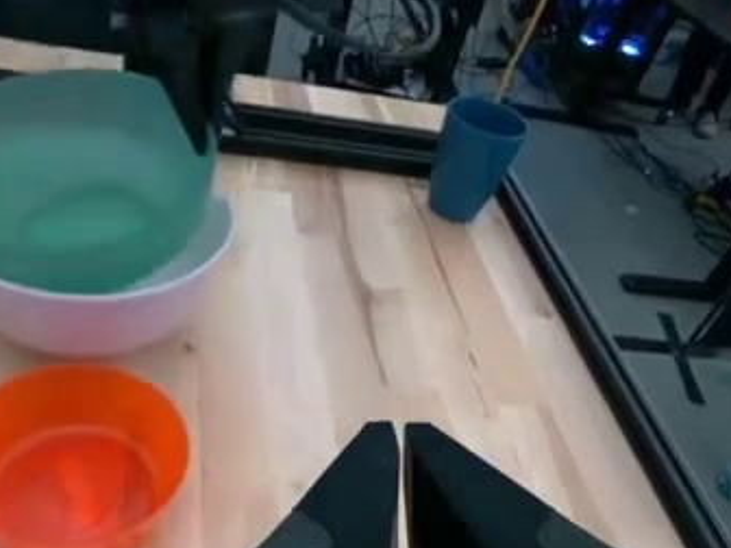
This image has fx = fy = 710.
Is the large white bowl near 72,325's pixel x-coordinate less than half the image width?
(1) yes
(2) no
1

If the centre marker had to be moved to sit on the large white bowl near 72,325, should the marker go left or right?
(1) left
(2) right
1

